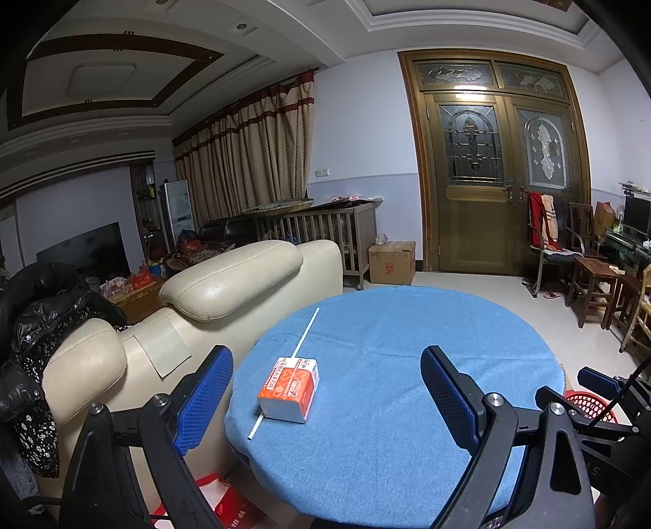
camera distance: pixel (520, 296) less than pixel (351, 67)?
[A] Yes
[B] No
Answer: [A] Yes
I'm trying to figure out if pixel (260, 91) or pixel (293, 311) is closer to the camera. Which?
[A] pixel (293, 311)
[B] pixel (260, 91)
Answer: [A] pixel (293, 311)
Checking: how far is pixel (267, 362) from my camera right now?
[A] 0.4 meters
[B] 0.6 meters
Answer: [B] 0.6 meters
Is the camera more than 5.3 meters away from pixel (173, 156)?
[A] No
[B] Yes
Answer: [A] No
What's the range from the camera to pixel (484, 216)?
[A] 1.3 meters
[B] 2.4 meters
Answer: [B] 2.4 meters
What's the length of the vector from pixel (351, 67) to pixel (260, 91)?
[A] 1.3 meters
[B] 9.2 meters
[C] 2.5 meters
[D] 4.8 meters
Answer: [A] 1.3 meters
